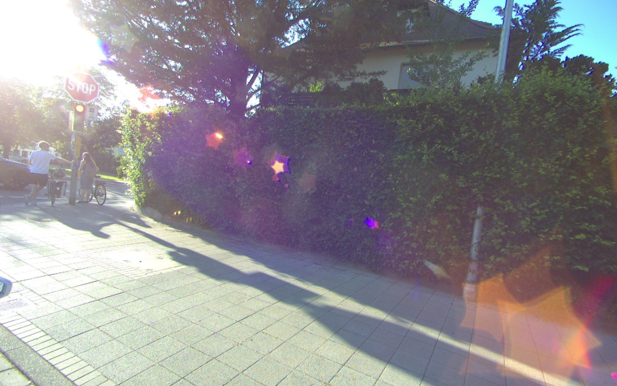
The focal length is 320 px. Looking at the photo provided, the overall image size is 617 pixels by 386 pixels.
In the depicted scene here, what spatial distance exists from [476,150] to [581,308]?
2.44 metres

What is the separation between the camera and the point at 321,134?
593 centimetres

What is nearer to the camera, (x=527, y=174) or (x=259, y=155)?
(x=527, y=174)

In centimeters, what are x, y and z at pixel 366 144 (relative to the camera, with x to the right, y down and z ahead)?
(98, -96, 551)

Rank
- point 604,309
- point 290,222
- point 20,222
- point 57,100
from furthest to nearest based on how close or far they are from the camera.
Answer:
1. point 57,100
2. point 20,222
3. point 290,222
4. point 604,309

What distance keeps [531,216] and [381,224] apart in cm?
215

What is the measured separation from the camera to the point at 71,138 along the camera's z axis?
2929 cm

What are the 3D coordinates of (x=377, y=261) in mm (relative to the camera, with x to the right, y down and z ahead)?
(1189, 1021, 5596)

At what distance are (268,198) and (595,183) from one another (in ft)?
17.1

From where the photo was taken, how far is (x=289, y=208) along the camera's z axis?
20.9 feet

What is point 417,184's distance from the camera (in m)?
5.15

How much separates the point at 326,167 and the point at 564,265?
3791 millimetres

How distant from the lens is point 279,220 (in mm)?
6529

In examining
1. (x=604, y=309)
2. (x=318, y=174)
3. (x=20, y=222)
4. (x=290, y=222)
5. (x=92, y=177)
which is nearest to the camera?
(x=604, y=309)

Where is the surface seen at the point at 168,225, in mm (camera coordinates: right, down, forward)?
(-3691, 595, 8284)

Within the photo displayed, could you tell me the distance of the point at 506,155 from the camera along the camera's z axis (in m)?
4.51

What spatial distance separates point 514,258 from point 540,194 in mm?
916

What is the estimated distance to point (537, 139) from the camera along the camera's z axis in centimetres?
430

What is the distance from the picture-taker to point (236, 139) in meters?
7.12

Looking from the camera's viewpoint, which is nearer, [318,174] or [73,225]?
[318,174]

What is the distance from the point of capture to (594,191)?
404 cm

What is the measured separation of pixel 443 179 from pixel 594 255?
2063 millimetres

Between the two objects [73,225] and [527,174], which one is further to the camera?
[73,225]
